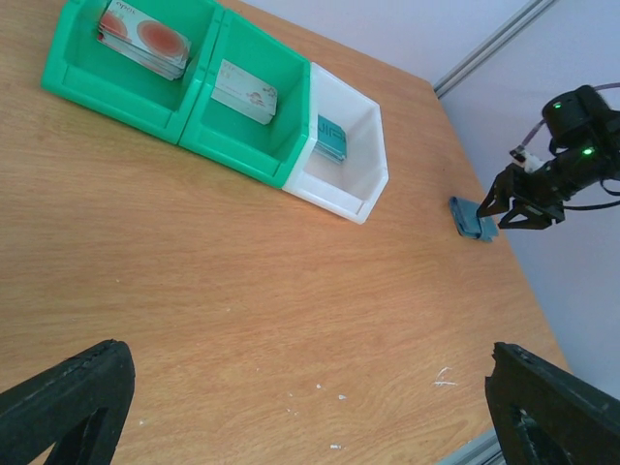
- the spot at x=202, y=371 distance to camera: 32 centimetres
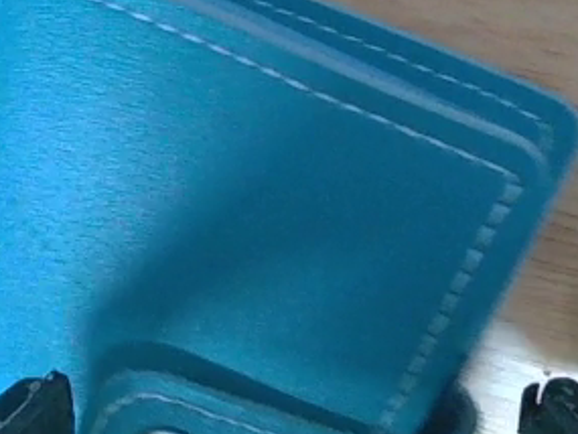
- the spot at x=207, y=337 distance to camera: 9 centimetres
